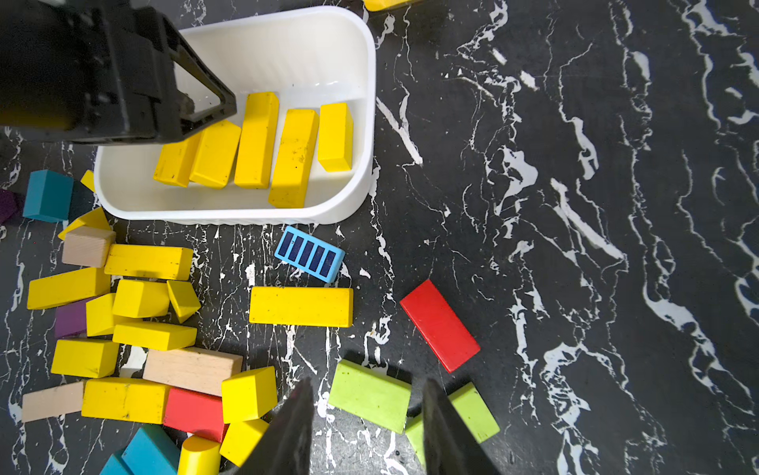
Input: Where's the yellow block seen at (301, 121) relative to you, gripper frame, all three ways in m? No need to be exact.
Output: Left by 0.07m, up by 0.07m, forward by 0.21m
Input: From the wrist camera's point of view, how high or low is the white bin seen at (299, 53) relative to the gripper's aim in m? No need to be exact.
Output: Up by 0.12m
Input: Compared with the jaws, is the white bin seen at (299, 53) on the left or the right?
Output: Left
